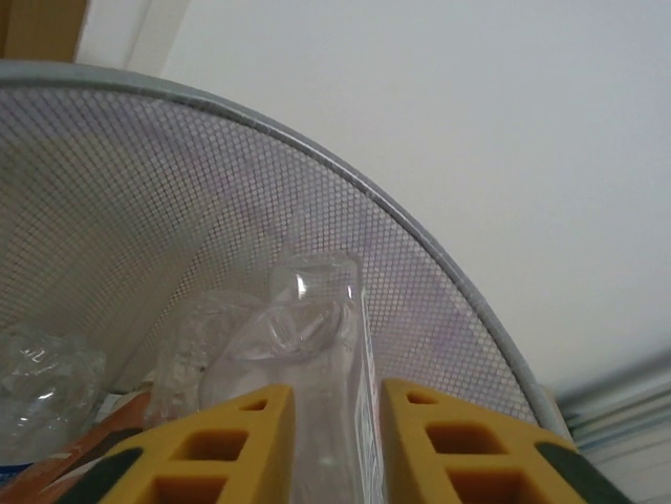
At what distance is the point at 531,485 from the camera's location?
0.05 meters

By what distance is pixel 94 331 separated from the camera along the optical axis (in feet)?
0.69

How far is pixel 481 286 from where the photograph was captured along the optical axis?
1.915 feet

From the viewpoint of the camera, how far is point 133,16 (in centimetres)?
32.7

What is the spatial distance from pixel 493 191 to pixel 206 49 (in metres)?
0.33

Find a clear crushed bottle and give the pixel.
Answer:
[315, 305]

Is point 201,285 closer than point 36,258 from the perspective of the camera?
No

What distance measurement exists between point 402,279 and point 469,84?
9.57 inches

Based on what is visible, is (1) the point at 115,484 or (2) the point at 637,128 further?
(2) the point at 637,128

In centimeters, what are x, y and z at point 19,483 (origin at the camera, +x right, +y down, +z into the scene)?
(-12.0, 9.0, 15.6)

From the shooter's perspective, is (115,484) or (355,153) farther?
(355,153)

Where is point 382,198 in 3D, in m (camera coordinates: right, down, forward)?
(0.027, -0.027, 0.218)

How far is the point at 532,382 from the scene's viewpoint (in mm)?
198

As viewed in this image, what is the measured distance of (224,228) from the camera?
0.693 ft

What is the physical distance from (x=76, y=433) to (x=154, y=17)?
0.31 metres

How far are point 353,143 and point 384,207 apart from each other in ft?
0.70

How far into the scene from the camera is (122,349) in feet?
0.74

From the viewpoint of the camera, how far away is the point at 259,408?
0.08 m
